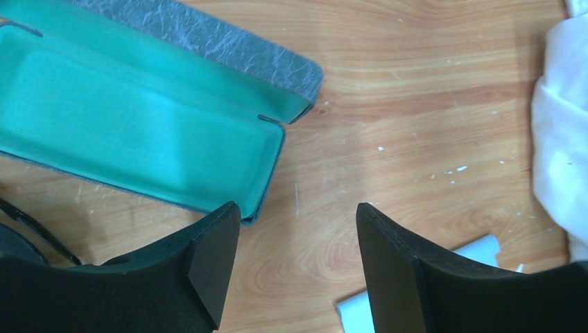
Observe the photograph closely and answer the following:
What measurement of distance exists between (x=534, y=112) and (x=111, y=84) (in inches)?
11.97

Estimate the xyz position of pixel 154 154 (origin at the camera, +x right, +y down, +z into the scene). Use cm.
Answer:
(-8.9, -0.9, 18.3)

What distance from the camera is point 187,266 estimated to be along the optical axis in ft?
0.26

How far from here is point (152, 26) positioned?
0.11 metres

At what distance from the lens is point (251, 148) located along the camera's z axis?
19.5cm

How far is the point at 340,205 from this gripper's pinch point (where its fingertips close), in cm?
6.7

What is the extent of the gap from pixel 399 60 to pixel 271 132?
0.11m

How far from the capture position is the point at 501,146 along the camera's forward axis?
0.24 meters

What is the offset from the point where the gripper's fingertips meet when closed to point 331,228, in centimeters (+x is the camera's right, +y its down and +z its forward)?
(2.3, 2.2, 5.9)

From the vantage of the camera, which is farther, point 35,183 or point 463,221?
point 463,221

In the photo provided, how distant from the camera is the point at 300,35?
204mm

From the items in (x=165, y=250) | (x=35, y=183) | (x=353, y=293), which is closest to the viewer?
(x=165, y=250)

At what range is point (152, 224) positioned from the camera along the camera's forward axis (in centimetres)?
18.4

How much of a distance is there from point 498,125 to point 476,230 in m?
0.09

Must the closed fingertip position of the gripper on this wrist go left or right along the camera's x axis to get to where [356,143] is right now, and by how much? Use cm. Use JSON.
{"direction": "right", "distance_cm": 4.1}

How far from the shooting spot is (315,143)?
20.6 centimetres

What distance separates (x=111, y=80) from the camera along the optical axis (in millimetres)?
178

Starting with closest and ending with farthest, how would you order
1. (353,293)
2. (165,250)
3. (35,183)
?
(165,250)
(35,183)
(353,293)

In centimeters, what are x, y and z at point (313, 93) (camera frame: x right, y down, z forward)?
(0.6, -3.1, 12.1)

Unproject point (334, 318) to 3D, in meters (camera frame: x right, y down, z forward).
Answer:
(0.025, 0.105, 0.209)

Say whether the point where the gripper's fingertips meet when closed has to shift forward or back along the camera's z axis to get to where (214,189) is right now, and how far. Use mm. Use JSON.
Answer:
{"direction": "forward", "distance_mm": 41}

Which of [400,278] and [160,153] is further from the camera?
[160,153]

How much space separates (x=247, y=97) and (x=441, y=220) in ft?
0.56

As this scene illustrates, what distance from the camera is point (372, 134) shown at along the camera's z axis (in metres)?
0.21

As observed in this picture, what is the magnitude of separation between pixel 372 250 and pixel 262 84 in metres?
0.08

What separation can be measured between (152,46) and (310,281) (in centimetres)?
16.6

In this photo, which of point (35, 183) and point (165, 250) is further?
point (35, 183)
